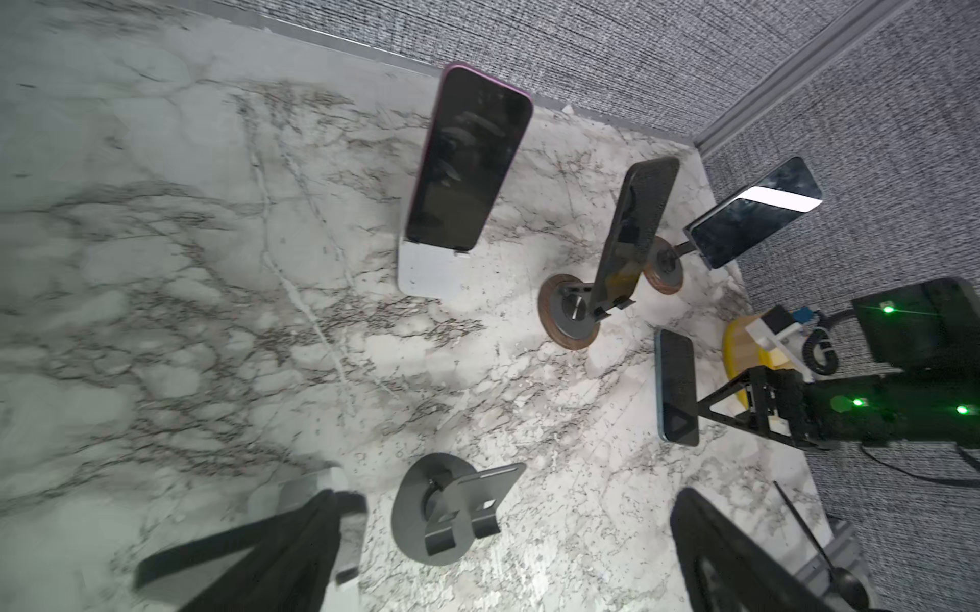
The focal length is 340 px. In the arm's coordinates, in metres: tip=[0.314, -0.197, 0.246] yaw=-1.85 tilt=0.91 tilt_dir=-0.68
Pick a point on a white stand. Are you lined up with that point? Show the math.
White stand: pixel (434, 269)
Where the gripper would land, going straight down: (376, 469)
Offset right in the image ≈ 0.037 m
Offset up in the image ≈ 0.182 m
Image right, in the arm's axes = (cos(yaw), sin(yaw)) = (cos(-1.85), sin(-1.85)) = (-0.276, -0.961)
Image up, in the arm's axes = (-sin(yaw), cos(yaw)) = (0.961, -0.276)
Move = offset right · image right + offset up · image up = 0.037 · (-0.276, -0.961) + 0.182 · (0.961, -0.276) = (0.165, -0.086) m
Target = tip + move = (0.314, -0.197) + (0.165, -0.086) = (0.479, -0.283) m
Distance to move = √(0.165² + (-0.086)²) = 0.186 m
Lined up (within 0.02 m)? 0.186 ≥ 0.02, so no
